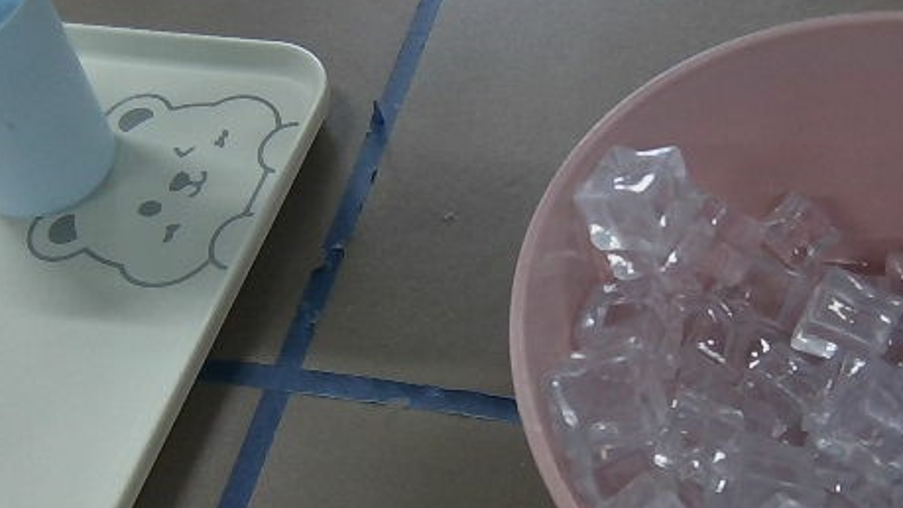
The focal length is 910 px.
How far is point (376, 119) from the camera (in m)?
0.391
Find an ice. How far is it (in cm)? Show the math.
Position in the image: (850, 317)
Edge pixels: (808, 303), (886, 342)
Apparent size = √((886 - 808)² + (342 - 303)²) = 87 px
Physical size ≈ 2.4 cm
Depth = focal length · physical size / apparent size = 910 · 2.4 / 87 = 25.1 cm
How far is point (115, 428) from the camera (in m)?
0.318
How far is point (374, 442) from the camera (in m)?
0.309
